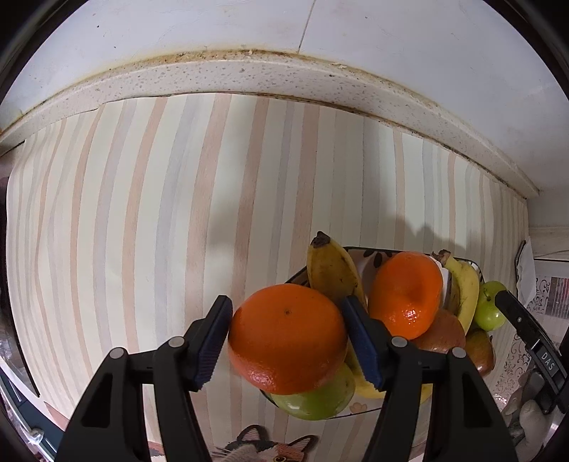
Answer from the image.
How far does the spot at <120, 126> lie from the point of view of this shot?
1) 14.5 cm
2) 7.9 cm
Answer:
1)
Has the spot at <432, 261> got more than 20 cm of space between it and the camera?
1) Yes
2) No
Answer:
2)
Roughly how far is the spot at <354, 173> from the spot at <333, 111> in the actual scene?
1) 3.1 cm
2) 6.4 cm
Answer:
2)
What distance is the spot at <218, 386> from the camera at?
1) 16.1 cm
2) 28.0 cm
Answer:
1)
